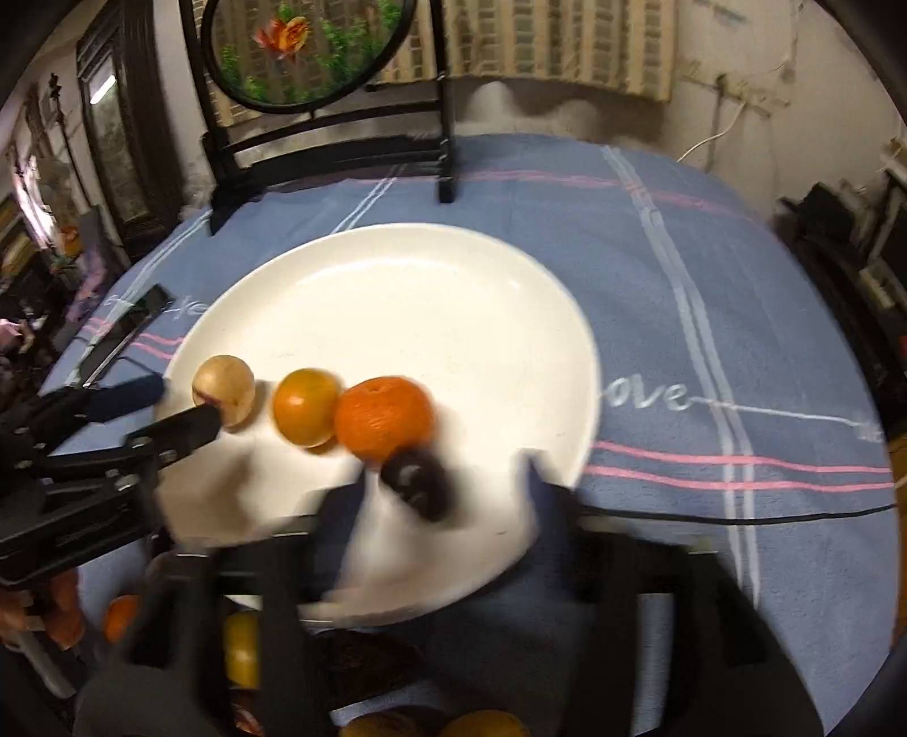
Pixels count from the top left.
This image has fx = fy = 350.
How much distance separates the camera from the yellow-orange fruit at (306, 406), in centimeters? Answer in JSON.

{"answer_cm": 14.8}

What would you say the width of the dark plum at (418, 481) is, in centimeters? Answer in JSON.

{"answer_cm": 2.1}

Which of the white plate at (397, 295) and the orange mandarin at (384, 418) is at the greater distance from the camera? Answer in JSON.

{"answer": "white plate"}

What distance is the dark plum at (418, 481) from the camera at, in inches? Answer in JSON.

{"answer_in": 4.8}

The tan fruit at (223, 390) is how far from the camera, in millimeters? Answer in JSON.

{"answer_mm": 155}

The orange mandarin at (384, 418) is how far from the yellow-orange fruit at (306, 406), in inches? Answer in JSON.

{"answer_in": 1.6}

